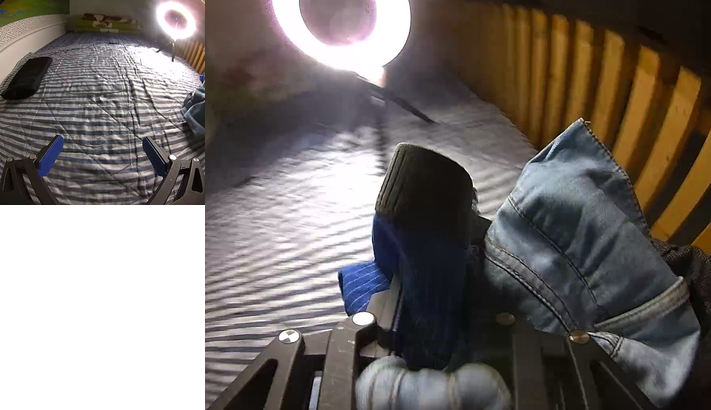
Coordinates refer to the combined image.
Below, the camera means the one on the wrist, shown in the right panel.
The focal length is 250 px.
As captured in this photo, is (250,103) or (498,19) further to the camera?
(250,103)

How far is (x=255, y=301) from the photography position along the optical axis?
0.25 metres

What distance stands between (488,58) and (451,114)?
17.7 cm

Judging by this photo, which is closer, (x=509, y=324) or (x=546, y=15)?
(x=509, y=324)

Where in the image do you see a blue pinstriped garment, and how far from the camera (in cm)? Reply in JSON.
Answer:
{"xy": [428, 271], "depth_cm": 8.9}

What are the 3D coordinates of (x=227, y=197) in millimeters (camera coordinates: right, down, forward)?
(-627, -24, 450)

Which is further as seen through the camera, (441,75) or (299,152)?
(441,75)

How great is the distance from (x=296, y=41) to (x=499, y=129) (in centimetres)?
45.5

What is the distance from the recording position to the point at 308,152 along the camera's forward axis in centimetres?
54.7

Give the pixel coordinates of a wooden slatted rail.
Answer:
(632, 91)

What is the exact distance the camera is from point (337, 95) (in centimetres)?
80.2

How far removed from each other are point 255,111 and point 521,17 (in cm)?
140.1

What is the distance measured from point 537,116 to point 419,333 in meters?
0.46

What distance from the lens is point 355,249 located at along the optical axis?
319 mm

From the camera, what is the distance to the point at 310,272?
28.9cm

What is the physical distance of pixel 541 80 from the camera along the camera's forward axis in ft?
1.29

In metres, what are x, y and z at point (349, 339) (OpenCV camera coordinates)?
(-0.033, 0.042, 0.063)

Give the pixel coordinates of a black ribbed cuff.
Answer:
(428, 187)

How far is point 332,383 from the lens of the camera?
0.04 metres

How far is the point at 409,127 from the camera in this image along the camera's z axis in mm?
562
